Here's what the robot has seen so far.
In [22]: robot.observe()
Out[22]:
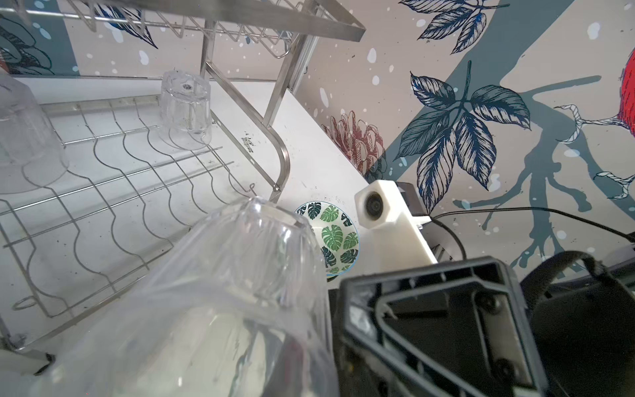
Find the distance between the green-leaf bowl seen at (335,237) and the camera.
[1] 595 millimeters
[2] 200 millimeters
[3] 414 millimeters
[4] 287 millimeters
3

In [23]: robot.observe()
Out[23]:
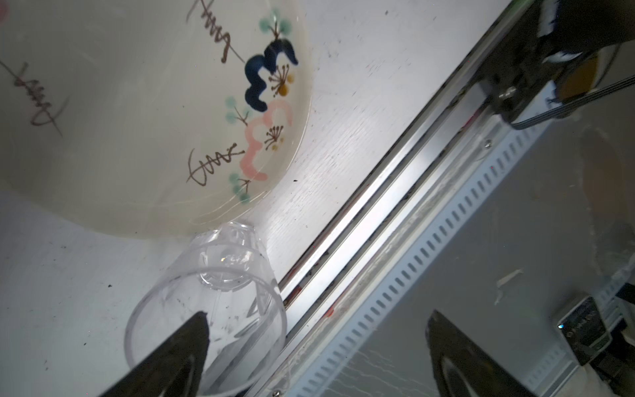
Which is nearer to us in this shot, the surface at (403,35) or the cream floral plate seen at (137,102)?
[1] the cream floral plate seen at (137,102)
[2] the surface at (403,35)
1

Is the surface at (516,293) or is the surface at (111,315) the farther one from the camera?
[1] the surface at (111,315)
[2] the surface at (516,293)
2

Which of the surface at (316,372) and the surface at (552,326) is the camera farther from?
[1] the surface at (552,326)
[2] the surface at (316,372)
1

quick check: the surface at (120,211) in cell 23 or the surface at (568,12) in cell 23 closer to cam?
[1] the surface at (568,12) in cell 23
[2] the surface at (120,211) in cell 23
2

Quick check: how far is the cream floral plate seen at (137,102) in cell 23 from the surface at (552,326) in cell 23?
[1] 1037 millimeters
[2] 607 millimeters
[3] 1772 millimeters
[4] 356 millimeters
2

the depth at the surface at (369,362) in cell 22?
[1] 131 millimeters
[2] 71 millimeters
2

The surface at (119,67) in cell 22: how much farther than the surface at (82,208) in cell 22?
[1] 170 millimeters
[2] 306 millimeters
1

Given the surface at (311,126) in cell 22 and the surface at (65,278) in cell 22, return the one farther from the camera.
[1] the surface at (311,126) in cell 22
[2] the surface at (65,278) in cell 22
1

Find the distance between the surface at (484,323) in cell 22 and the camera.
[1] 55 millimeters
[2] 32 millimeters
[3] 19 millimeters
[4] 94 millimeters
4

